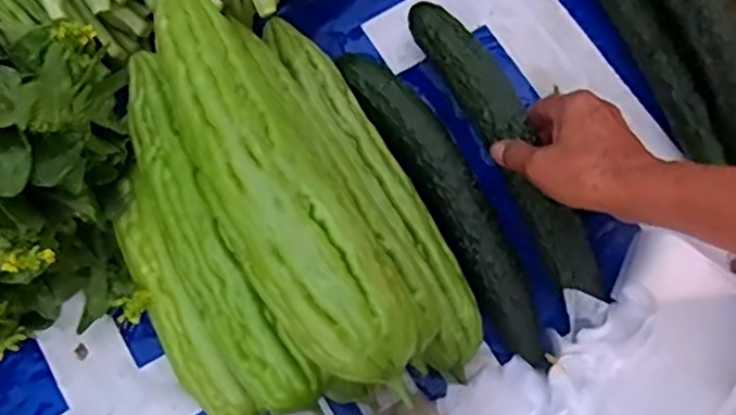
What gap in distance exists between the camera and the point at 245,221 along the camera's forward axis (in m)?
0.398

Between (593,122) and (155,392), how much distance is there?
14.46 inches

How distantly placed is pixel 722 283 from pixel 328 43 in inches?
14.32

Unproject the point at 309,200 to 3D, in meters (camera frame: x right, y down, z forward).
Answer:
(-0.032, -0.004, 0.401)

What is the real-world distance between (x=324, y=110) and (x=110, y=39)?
0.186 metres

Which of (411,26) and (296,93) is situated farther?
(411,26)

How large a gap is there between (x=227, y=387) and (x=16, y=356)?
18.5 cm

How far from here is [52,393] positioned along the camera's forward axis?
54.5cm

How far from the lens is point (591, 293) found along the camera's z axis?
1.724ft

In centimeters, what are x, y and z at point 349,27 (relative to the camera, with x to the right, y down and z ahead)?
(-1.6, -15.3, 62.3)

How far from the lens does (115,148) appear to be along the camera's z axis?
0.500 meters

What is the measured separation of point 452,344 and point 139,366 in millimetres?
237

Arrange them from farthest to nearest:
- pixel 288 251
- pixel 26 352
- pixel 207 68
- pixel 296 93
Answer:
pixel 26 352 → pixel 296 93 → pixel 207 68 → pixel 288 251

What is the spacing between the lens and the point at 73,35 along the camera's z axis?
42.5 centimetres

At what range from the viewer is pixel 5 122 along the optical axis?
424 mm

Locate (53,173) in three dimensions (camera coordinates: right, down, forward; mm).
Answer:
(-194, -21, 453)

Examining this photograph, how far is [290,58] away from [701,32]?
0.303 meters

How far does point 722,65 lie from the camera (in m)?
0.534

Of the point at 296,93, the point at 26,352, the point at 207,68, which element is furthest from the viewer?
the point at 26,352

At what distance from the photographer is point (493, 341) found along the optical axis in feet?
1.806

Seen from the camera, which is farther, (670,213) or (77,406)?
(77,406)

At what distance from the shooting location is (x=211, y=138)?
1.358 ft
